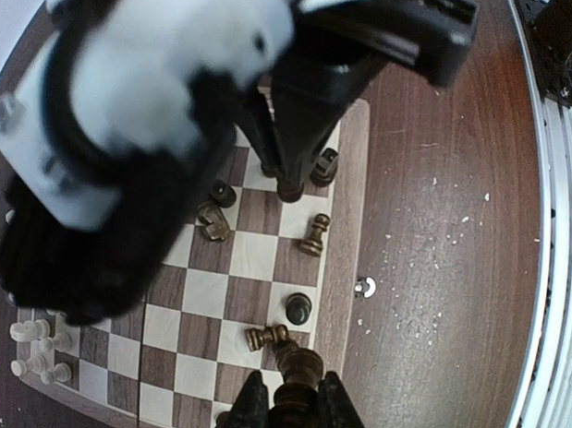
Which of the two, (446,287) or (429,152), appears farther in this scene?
(429,152)

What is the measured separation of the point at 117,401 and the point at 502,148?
39.8 centimetres

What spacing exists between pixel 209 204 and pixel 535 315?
0.292 m

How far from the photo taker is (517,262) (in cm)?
22.0

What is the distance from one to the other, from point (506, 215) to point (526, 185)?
0.042 meters

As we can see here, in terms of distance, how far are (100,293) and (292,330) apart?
0.546 feet

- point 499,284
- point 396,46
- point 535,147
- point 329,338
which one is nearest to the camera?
point 396,46

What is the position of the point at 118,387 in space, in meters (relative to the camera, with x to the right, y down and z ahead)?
(-0.129, 0.132, 0.189)

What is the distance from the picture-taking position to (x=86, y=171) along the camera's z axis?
0.112 ft

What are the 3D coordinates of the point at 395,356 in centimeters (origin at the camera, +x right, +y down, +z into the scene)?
(8.4, 10.9, 21.1)

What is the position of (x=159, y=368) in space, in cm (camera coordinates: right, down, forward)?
(-9.1, 11.0, 19.2)

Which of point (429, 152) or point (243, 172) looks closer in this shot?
point (243, 172)

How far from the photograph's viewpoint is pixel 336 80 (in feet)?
0.235

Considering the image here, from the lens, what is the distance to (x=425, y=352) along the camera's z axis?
0.690 ft

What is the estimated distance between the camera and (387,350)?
0.698 ft

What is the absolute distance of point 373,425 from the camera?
0.200 meters

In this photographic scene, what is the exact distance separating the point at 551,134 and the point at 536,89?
0.058m

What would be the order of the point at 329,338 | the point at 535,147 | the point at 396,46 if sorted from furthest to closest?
the point at 535,147 > the point at 329,338 > the point at 396,46

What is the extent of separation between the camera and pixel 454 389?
20.2cm

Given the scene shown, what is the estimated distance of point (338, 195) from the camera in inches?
8.39

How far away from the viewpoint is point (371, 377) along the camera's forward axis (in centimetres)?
20.9

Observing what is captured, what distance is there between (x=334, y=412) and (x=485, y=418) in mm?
245

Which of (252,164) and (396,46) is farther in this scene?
(252,164)
